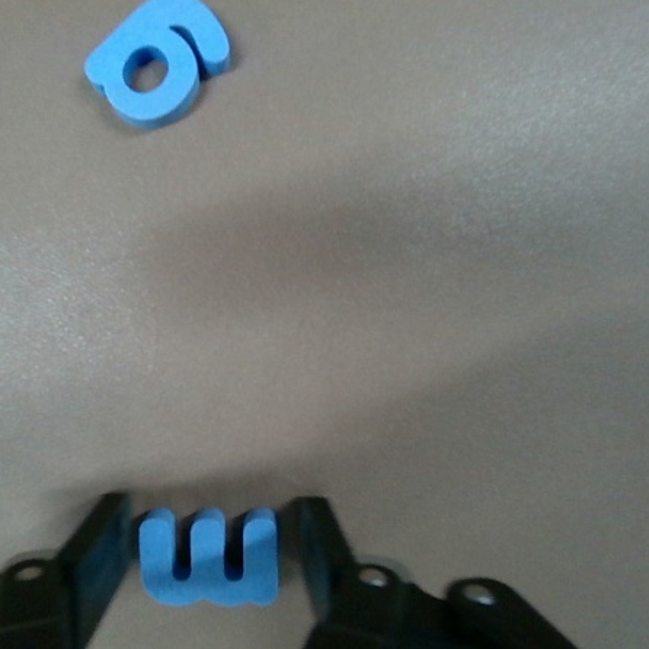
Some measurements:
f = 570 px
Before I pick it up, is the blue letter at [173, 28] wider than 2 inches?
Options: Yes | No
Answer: No
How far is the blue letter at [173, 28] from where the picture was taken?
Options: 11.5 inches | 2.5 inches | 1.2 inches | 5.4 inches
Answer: 5.4 inches
